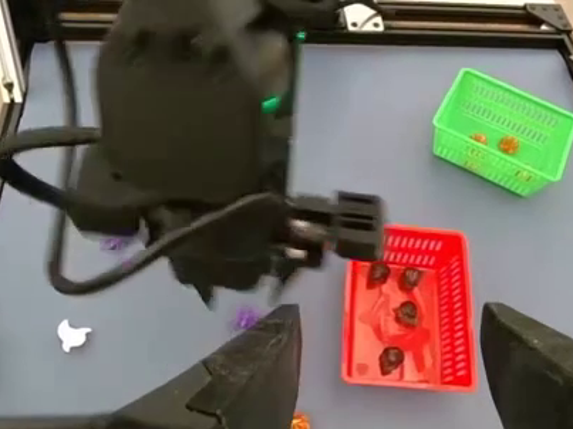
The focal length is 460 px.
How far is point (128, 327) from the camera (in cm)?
42.6
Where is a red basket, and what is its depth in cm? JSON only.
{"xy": [437, 368], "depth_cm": 43.8}
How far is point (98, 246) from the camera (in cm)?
45.8
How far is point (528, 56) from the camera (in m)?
0.685
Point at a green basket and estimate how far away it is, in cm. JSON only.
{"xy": [486, 108], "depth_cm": 58.6}
